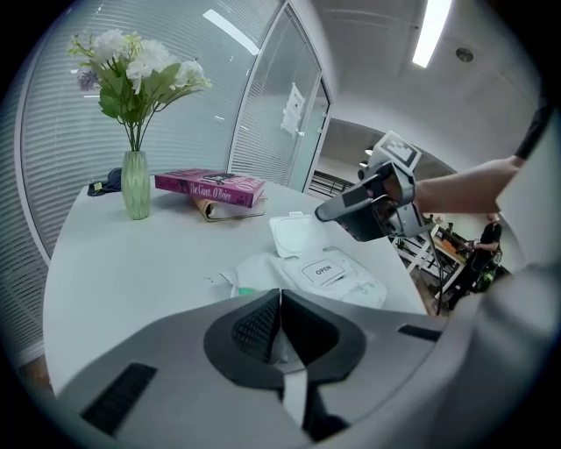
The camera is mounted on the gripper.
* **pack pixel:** 334,276
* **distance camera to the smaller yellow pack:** not in the image
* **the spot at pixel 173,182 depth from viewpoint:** 23.1 cm
